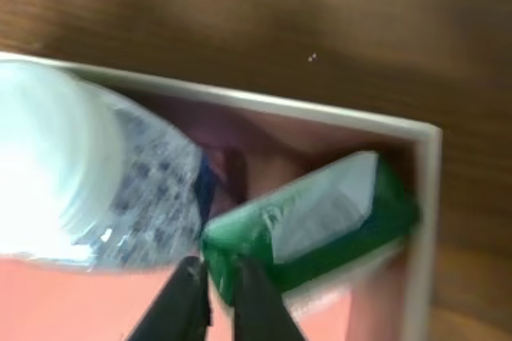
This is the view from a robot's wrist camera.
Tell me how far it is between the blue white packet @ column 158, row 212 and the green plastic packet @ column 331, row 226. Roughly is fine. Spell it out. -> four centimetres
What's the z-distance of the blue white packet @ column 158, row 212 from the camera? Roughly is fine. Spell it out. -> eleven centimetres
